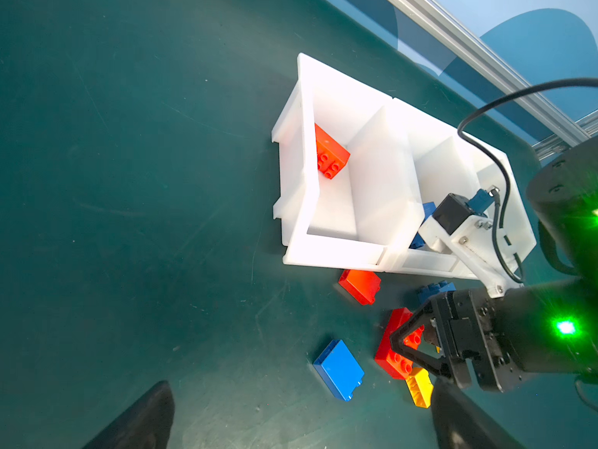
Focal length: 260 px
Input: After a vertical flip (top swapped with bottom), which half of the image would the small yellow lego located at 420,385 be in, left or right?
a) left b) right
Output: b)
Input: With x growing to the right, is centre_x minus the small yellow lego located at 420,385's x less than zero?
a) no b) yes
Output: b)
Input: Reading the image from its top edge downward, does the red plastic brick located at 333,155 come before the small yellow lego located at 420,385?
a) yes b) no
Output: a)
